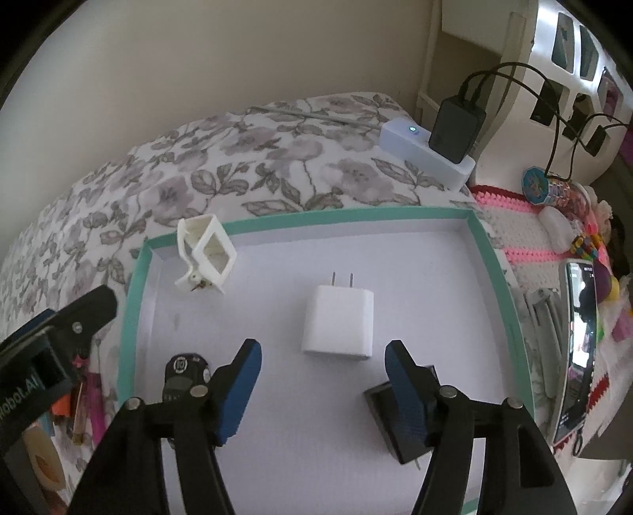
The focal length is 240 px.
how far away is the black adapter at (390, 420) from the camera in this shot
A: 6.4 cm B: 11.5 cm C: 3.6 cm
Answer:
B
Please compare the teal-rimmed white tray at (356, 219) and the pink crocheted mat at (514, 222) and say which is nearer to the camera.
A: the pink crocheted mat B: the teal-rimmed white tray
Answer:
B
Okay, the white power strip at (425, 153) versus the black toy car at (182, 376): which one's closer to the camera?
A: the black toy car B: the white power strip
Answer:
A
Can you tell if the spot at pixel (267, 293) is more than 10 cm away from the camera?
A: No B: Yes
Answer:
B
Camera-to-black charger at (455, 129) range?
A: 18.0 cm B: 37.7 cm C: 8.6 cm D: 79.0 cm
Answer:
A
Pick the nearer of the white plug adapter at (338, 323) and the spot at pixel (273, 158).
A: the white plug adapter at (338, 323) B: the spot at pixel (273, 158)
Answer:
A
